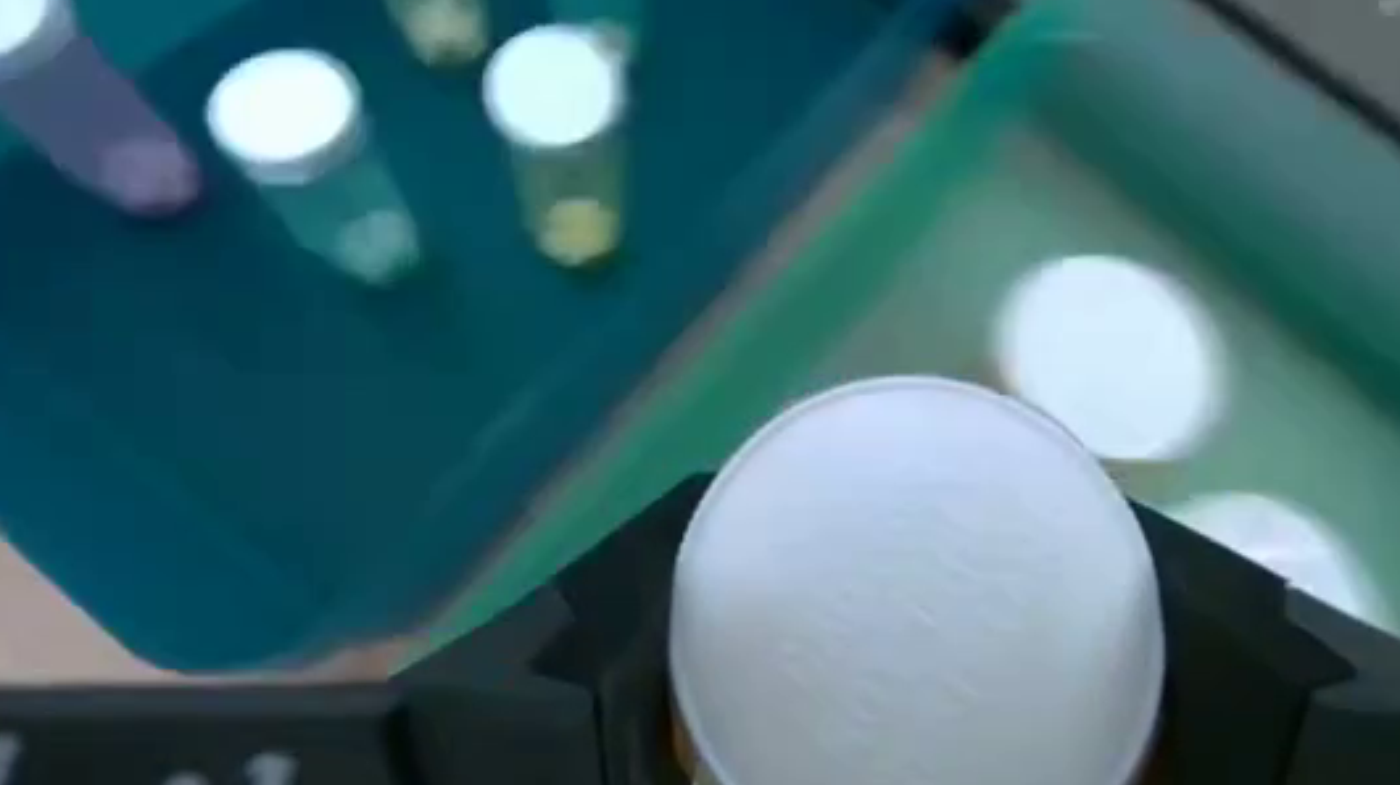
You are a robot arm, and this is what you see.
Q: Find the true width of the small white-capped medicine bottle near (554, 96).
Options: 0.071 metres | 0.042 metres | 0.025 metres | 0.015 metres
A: 0.025 metres
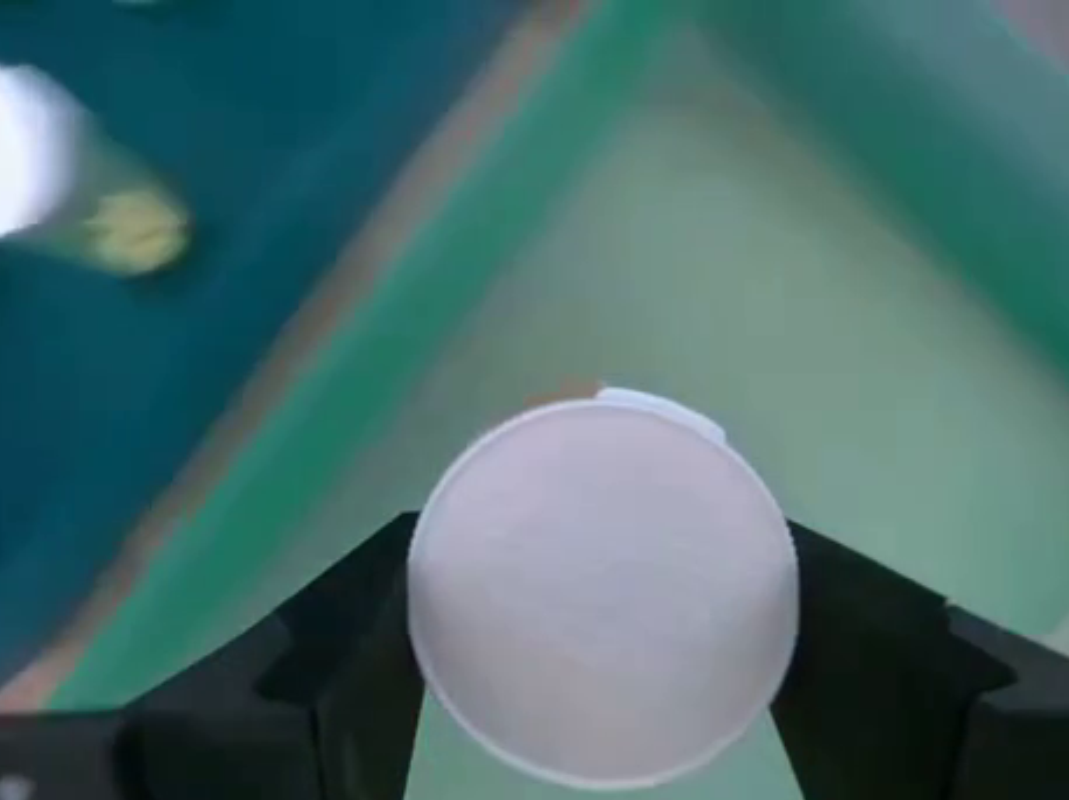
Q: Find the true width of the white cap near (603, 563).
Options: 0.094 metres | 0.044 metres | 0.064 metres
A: 0.044 metres
